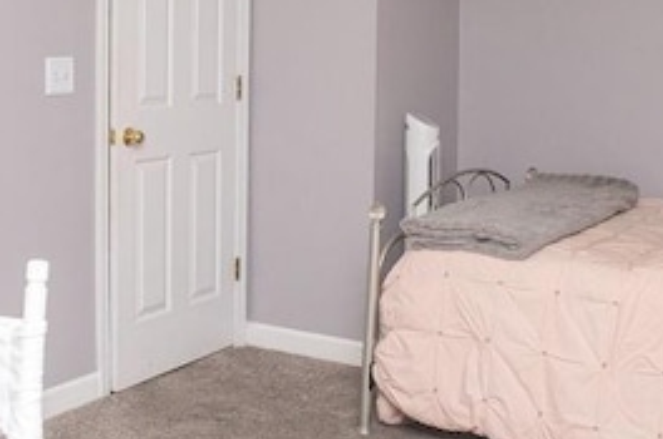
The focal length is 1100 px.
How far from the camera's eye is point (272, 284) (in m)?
4.69

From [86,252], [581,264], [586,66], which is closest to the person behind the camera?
[581,264]

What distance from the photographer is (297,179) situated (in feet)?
15.0

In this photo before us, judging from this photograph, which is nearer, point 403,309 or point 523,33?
point 403,309

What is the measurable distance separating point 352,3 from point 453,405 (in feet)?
5.54

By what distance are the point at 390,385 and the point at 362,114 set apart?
1.22m

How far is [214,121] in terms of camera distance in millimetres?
4451

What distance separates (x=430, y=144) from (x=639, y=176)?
1044 millimetres

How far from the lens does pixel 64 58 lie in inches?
147

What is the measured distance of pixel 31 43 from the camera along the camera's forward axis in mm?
3608

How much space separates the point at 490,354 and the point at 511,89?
1889 millimetres

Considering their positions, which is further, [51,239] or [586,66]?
[586,66]

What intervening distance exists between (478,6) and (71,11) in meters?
2.04

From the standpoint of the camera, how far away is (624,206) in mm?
4183

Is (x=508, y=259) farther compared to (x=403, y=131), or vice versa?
(x=403, y=131)

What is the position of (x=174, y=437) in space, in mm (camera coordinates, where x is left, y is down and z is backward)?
(511, 705, -3678)

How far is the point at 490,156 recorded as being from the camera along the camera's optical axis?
5055mm

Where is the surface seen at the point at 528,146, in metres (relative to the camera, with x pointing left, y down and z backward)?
(-0.90, -0.33, -4.97)

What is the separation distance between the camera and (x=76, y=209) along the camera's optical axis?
3.87 m

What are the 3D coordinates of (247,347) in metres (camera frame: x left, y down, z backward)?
(0.36, 0.53, -4.73)

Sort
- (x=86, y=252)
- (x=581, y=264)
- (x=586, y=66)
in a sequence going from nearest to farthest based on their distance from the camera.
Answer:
1. (x=581, y=264)
2. (x=86, y=252)
3. (x=586, y=66)

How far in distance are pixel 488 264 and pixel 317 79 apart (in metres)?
1.37

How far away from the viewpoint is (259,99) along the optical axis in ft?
15.1
